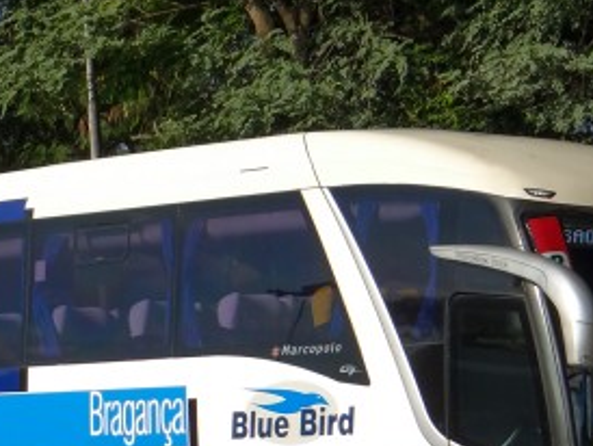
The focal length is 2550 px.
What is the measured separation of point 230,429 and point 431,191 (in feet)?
7.18

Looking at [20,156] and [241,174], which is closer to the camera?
[241,174]

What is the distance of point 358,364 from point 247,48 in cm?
773

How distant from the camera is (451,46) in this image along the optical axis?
2206 cm

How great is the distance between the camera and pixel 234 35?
23956mm

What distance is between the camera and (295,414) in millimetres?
16005

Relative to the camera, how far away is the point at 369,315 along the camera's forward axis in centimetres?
1557

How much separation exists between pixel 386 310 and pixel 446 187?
83 centimetres

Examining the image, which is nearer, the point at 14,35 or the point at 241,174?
the point at 241,174

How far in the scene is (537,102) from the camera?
2062cm

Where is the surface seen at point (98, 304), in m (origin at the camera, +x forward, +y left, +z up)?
(17.30, 1.35, -0.55)

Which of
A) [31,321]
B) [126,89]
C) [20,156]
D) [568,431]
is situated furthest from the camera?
[20,156]

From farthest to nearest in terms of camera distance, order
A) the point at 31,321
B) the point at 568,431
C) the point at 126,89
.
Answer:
the point at 126,89 > the point at 31,321 > the point at 568,431

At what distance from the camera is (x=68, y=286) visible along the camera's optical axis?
691 inches

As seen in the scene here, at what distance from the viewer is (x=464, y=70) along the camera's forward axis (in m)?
21.5

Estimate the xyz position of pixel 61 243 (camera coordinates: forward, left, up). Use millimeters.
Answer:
(17759, 1639, -143)

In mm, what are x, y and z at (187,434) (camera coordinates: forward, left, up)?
(16647, 715, -1382)

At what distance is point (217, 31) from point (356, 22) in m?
1.83

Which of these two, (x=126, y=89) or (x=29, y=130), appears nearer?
(x=126, y=89)

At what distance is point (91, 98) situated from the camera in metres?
24.2

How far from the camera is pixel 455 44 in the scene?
22026 millimetres

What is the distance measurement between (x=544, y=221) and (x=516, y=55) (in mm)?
5293

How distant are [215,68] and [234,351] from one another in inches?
286
